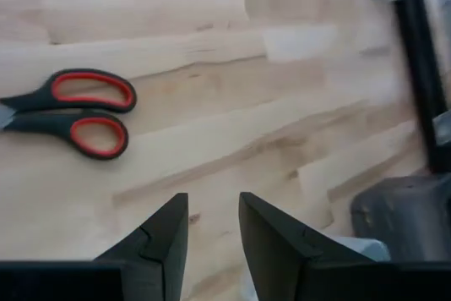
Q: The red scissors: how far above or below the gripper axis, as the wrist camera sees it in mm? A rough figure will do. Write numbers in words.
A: Up by fourteen millimetres.
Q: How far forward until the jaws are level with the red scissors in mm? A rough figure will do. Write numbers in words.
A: One hundred six millimetres.
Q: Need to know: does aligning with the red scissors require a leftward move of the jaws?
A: Yes.
